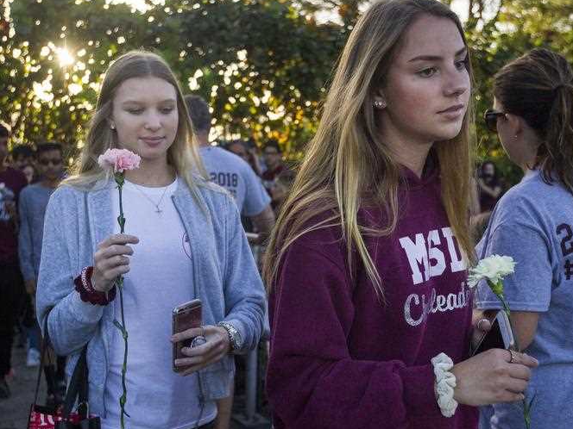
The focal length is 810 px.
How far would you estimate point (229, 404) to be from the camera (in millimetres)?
3131

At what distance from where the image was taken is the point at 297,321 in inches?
65.7

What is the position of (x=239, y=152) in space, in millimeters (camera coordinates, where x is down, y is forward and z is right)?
(-734, 9636, -559)

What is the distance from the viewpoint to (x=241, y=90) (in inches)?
330

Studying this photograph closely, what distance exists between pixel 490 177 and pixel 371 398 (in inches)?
377

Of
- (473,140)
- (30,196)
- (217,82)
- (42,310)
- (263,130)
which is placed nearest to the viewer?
(473,140)

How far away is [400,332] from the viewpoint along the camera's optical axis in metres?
1.77

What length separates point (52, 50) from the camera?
6.99 metres

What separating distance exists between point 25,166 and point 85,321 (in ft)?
22.6

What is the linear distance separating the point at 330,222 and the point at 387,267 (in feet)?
0.53

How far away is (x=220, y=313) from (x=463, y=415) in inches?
41.4

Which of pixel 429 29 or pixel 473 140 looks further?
pixel 473 140

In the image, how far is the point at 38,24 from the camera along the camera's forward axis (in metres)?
6.91

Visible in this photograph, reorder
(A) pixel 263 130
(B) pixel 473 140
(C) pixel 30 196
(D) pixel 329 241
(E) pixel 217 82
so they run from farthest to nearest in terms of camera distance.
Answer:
1. (A) pixel 263 130
2. (E) pixel 217 82
3. (C) pixel 30 196
4. (B) pixel 473 140
5. (D) pixel 329 241

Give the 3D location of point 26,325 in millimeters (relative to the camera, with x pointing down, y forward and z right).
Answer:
(1030, 7548, -2416)

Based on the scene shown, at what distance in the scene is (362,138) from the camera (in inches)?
73.1

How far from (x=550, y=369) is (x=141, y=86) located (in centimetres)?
164

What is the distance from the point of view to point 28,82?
7.18m

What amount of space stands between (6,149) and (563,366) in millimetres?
5203

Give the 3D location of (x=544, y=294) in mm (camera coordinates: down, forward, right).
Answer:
(231, 2320, 747)

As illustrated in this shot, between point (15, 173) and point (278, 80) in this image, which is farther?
point (278, 80)

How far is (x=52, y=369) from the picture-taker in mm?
2667

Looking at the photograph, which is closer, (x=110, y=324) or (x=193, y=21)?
(x=110, y=324)
